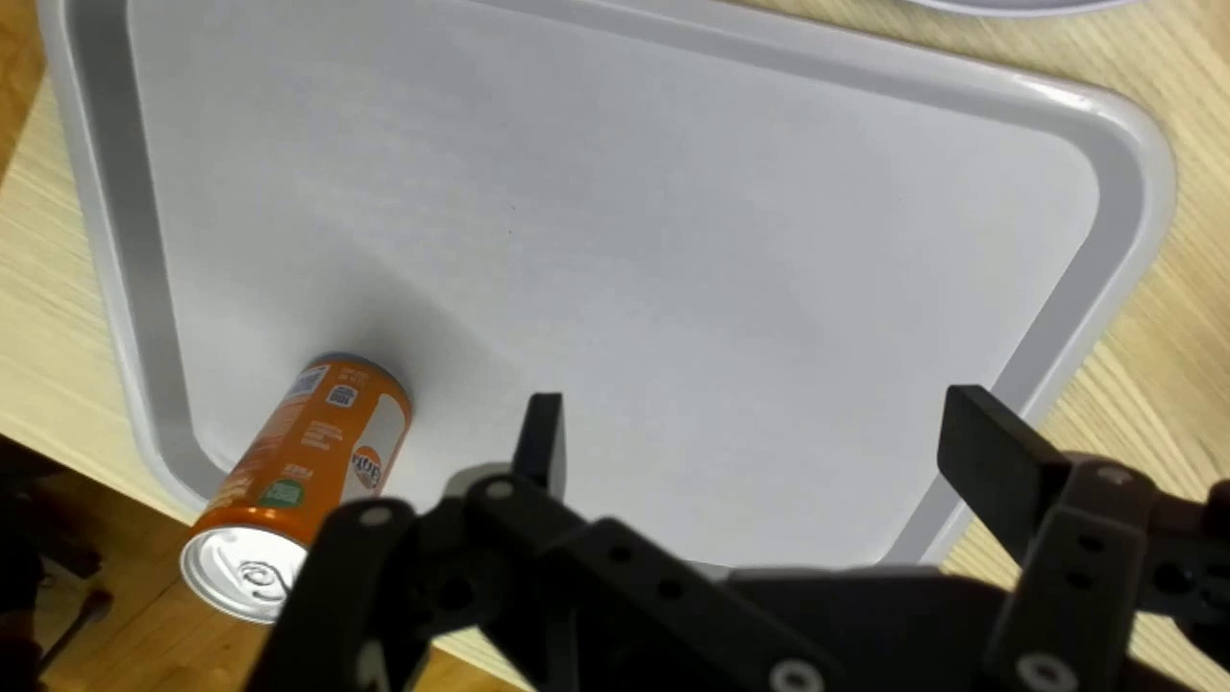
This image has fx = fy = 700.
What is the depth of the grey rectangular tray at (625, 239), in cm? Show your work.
True size ≈ 43.3 cm
Opposite edges: (99, 277), (1131, 287)
Size in the image = √((1131 − 99)² + (287 − 277)²) = 1032 px
Distance = focal length × true size / size in the image = 700 × 43.3 / 1032 = 29.4 cm
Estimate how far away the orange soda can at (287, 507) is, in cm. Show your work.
True size ≈ 11.6 cm
Opposite edges: (216, 609), (384, 370)
Size in the image = √((384 − 216)² + (609 − 370)²) = 292 px
Distance = focal length × true size / size in the image = 700 × 11.6 / 292 = 27.8 cm
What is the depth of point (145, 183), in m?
0.28
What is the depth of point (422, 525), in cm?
11.4
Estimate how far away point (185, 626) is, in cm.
170.7
